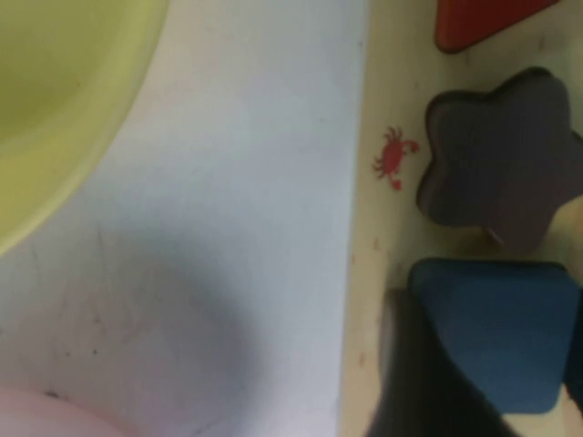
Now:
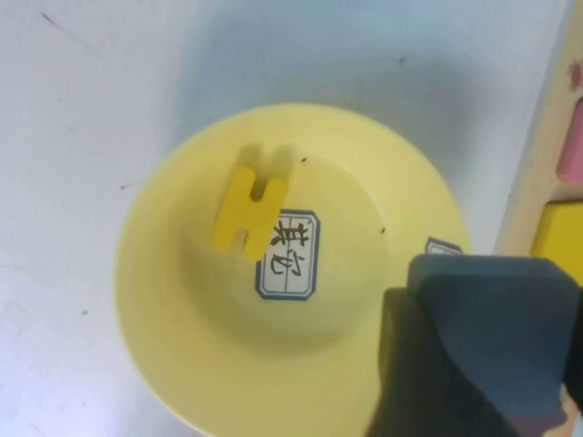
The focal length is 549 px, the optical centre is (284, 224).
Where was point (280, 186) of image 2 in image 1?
out of view
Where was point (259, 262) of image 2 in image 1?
out of view
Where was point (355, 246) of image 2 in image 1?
out of view
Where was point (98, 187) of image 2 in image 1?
out of view
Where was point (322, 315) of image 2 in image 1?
[33, 41]
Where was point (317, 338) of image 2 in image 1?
[35, 91]
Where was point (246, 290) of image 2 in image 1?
out of view
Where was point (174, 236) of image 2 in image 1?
out of view
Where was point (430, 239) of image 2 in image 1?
out of view
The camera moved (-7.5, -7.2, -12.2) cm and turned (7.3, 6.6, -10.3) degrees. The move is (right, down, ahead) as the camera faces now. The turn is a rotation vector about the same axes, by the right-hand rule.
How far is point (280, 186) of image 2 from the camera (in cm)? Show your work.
Match in image 1: out of view, so can't triangulate
Estimated depth ≈ 21.6 cm
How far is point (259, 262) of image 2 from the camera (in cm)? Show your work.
Match in image 1: out of view, so can't triangulate
Estimated depth ≈ 22.9 cm
